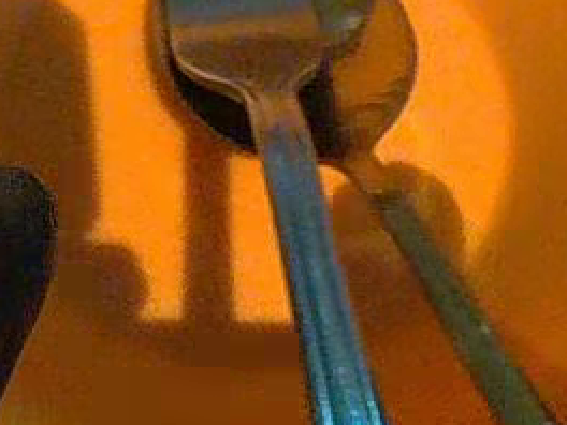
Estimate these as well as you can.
**Question:** Tell me how far into the scene the spot at pixel (44, 31) sits, measured from the camera. (in millimetres)
**Answer:** 148 mm

**Question:** I'd like the distance from the camera to the spot at pixel (312, 50). (in millimetres)
**Answer:** 135 mm

**Question:** How far off is the spot at pixel (147, 250) from whoever took this picture, in millimetres?
**Answer:** 143 mm

**Question:** Find the distance between the spot at pixel (33, 303) and the camera. (in millimetres)
**Answer:** 96 mm

**Question:** the depth at the spot at pixel (252, 305), in millimetres?
**Answer:** 143 mm

**Question:** For this image, determine the depth of the spot at pixel (63, 222). (in millimetres)
**Answer:** 140 mm

